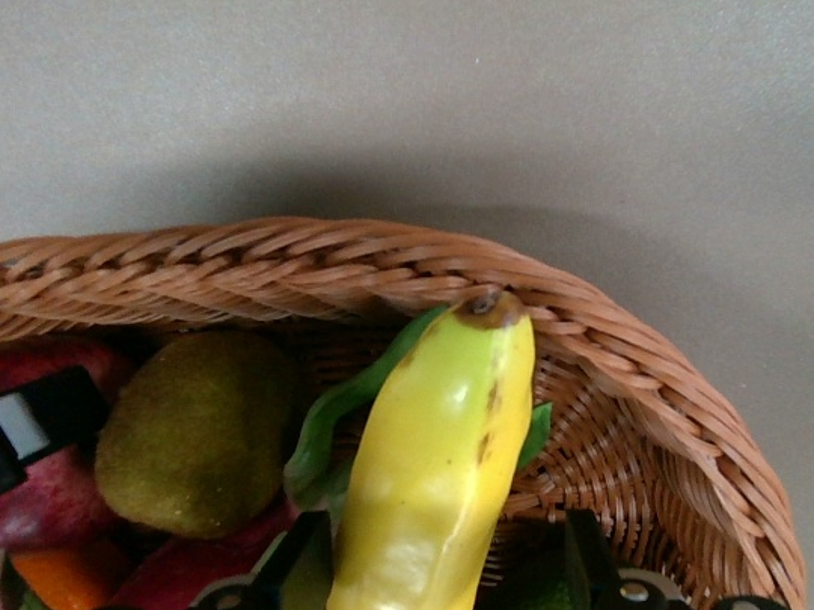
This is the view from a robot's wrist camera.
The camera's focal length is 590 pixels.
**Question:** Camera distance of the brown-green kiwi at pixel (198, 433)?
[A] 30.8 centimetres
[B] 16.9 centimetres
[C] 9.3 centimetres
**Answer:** [B]

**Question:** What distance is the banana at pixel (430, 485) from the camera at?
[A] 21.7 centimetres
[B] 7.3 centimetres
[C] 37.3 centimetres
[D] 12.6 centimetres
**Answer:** [D]

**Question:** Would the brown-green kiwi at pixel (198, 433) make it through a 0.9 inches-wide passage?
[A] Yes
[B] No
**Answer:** [B]

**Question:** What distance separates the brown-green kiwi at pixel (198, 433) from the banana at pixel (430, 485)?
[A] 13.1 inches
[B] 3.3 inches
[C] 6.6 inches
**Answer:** [B]

